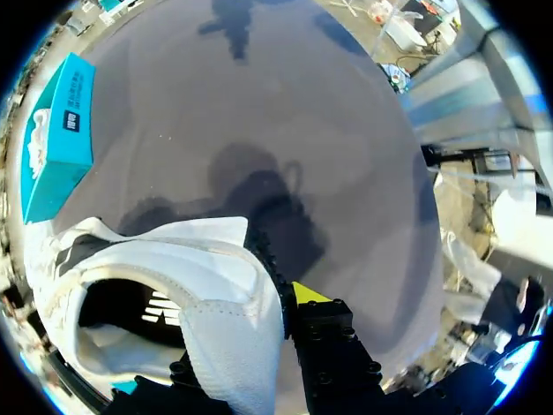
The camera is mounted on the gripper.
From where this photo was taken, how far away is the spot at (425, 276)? 32.4 centimetres.
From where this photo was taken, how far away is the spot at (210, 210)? 27.7 centimetres.
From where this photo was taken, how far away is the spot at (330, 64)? 27.2 centimetres.
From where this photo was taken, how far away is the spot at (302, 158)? 28.1 centimetres.
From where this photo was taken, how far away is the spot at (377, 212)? 29.8 centimetres.
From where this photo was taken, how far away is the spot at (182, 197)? 27.1 centimetres.
